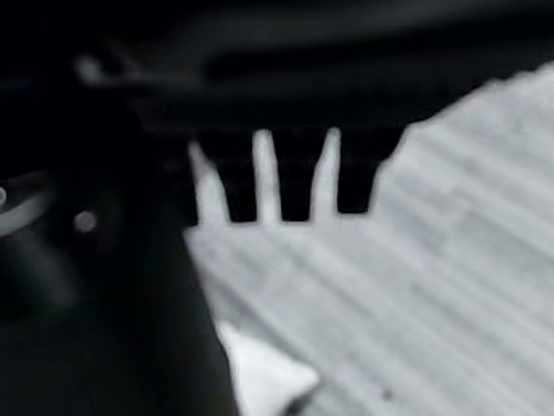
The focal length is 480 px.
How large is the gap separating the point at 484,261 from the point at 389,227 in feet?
0.420

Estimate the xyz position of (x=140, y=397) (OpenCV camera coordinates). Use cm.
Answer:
(-1.8, 2.5, 6.3)

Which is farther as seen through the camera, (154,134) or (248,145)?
(248,145)

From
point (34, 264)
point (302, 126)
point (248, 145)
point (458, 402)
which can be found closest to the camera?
point (34, 264)

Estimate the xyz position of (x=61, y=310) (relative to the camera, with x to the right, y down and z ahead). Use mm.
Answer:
(-24, 12, 55)

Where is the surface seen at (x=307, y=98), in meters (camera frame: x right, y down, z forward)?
(0.004, -0.015, 0.066)

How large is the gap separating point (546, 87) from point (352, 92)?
75.8cm

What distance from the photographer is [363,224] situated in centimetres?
67.0

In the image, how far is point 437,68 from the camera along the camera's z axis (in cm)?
5.9

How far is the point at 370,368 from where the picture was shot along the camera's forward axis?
1.915 feet

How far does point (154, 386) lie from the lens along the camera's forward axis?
0.208ft

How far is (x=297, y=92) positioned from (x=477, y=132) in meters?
0.697

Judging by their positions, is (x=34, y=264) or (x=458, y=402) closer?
(x=34, y=264)

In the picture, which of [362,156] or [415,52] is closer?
[415,52]

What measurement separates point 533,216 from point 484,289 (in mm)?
123

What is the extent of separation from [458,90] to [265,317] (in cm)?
60.3

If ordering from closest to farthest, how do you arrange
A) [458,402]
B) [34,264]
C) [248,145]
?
[34,264] → [248,145] → [458,402]

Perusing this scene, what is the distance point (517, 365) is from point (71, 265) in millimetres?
607

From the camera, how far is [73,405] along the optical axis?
0.059 meters

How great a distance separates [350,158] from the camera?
0.148 meters

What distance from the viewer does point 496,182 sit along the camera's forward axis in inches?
25.77

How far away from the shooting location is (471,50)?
57 mm

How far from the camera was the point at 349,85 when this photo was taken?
63 mm
